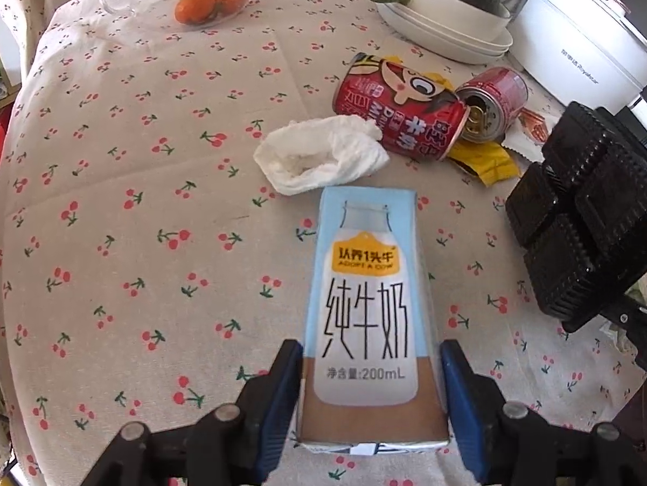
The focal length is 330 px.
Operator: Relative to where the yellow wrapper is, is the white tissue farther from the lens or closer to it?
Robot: closer
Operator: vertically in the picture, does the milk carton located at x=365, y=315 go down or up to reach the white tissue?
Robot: up
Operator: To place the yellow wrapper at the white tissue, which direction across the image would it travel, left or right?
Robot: left
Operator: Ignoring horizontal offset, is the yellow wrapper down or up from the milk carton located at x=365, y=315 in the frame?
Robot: up
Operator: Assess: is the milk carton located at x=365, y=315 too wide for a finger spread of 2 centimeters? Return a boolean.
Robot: true
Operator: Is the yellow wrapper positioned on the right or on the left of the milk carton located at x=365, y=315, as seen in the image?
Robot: right
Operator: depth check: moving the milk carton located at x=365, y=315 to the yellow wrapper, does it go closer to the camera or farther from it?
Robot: farther
